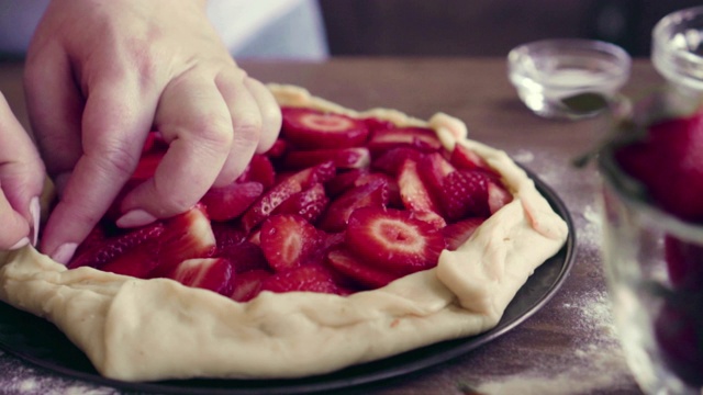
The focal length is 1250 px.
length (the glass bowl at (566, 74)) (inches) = 2.8
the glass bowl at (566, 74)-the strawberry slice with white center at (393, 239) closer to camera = strawberry slice with white center
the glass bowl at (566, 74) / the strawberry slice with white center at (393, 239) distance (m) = 0.305
